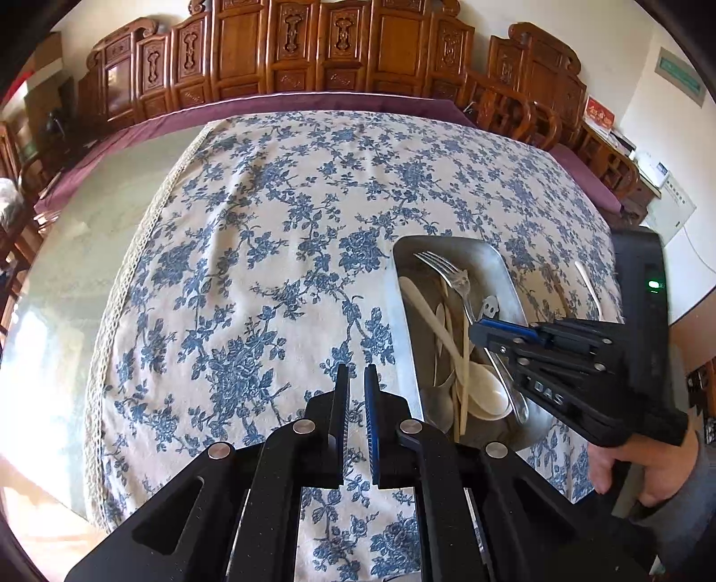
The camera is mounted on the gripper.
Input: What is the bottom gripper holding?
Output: Nothing.
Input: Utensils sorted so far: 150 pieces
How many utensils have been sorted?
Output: 150 pieces have been sorted so far.
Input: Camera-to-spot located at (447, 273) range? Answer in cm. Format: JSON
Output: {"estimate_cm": 27}
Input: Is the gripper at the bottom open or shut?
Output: The gripper at the bottom is slightly open.
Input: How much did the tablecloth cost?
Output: Can't tell from the photo.
